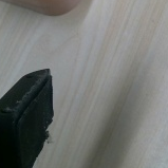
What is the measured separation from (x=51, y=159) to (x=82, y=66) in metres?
0.07

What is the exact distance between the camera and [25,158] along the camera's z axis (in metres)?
0.08

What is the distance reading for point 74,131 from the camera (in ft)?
0.52

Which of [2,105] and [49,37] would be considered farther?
[49,37]

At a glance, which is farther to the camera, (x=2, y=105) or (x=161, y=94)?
(x=161, y=94)

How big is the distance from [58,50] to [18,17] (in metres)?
0.04

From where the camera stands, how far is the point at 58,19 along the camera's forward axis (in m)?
0.16

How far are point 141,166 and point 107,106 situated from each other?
46mm

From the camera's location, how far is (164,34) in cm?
15.4

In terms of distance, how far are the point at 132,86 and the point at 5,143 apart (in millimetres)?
102

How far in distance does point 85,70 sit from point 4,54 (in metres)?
0.06

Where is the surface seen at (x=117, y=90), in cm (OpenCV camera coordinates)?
(2.3, 0.4, 15.6)

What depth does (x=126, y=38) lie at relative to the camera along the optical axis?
15.7cm

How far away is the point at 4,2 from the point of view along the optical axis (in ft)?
0.55

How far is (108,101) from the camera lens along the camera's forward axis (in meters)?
0.16

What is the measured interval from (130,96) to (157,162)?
0.154 feet

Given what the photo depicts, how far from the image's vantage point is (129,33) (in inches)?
6.16

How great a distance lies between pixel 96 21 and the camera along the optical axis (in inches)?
6.28

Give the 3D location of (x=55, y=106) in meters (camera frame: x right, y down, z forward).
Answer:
(-0.019, 0.015, 0.161)

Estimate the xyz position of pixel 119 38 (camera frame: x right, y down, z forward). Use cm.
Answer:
(2.5, -3.2, 15.7)

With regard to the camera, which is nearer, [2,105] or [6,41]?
[2,105]
